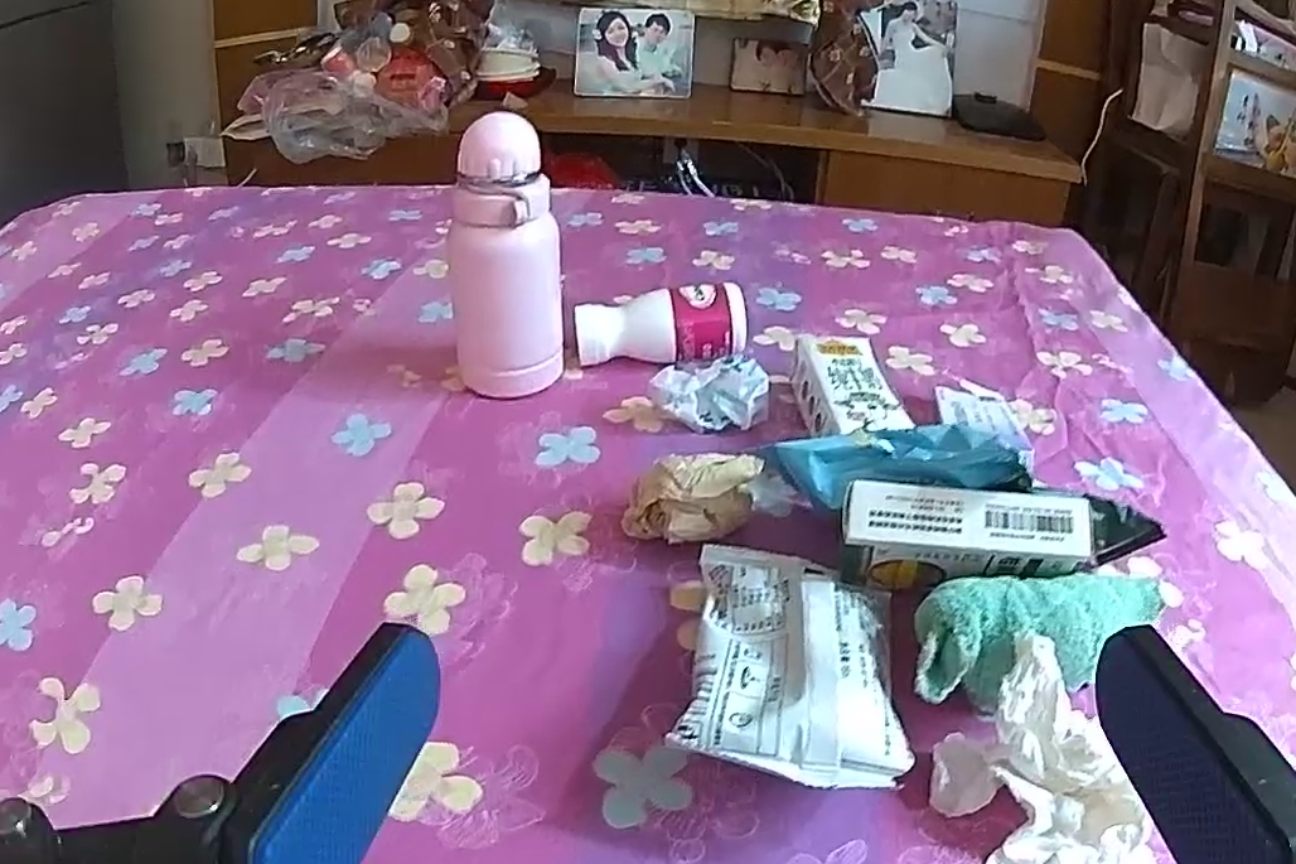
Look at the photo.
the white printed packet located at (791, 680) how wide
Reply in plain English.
For the white printed packet located at (791, 680), the width is 7.1 cm.
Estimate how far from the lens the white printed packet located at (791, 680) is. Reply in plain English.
The white printed packet located at (791, 680) is at a depth of 25.5 cm.
